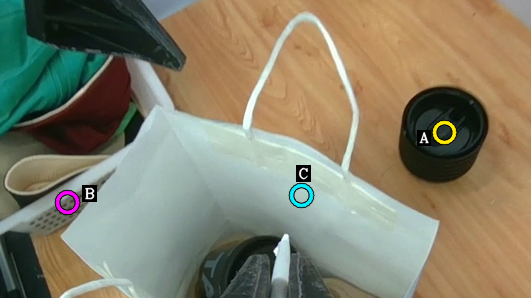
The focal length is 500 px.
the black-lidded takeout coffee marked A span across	9 cm
